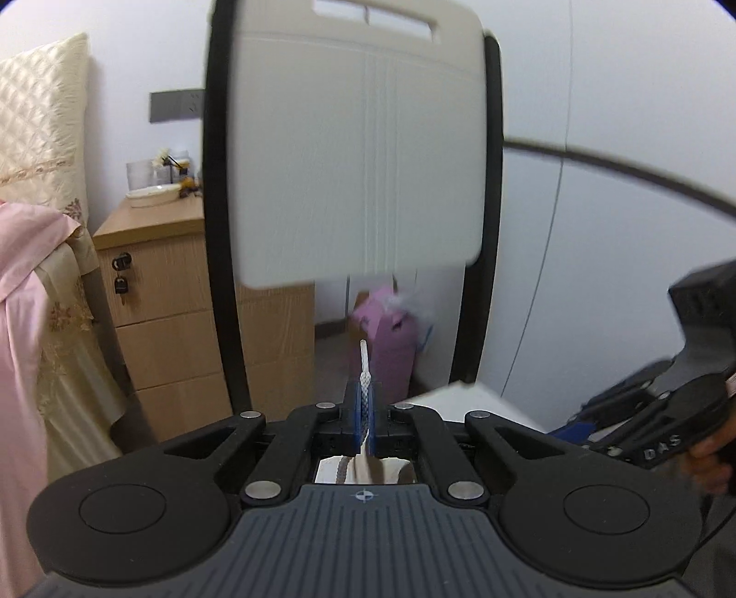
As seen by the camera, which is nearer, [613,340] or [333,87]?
[333,87]

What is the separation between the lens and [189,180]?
72.7 cm

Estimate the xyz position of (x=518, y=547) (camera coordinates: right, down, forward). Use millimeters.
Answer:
(26, 40, 43)

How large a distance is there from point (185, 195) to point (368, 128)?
59.0 cm

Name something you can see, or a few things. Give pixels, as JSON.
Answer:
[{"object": "white shoelace", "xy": [365, 373]}]

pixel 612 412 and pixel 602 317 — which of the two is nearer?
pixel 612 412

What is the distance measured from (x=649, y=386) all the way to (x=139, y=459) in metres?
0.271

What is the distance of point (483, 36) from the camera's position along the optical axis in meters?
0.314

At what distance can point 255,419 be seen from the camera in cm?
9.1

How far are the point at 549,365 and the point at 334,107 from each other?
22.99 inches

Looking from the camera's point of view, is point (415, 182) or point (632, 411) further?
point (415, 182)

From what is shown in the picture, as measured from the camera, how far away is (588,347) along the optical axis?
1.696ft

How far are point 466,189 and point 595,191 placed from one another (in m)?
0.275

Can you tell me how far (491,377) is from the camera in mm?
740

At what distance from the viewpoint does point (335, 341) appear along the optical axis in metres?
1.307

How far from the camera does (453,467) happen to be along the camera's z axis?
0.066 meters

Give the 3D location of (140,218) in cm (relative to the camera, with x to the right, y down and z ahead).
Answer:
(-39.8, -15.9, 50.6)

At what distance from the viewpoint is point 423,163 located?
338 mm
